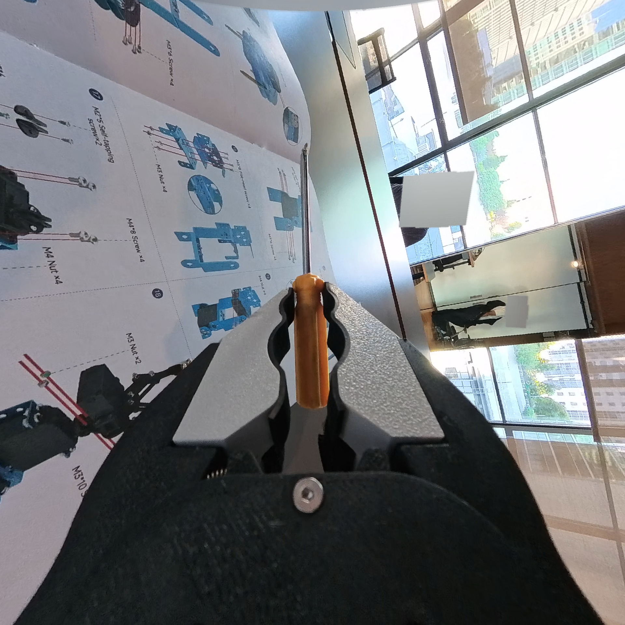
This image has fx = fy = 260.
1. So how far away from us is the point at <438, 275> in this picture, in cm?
332.5 cm
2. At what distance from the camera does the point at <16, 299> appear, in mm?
93 mm
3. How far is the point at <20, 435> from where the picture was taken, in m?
0.088 m
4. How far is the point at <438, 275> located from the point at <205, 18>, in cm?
357.7 cm
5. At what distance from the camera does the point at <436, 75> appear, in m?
2.911 m
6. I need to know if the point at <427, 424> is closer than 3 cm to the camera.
no
